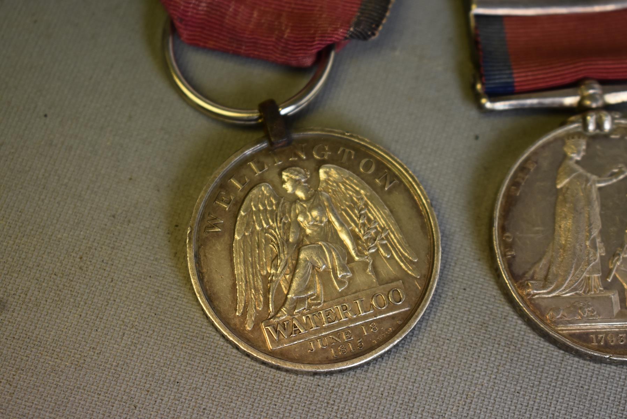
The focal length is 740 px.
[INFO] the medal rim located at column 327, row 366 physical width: 3.5 centimetres
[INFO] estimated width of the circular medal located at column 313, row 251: 3.6 centimetres
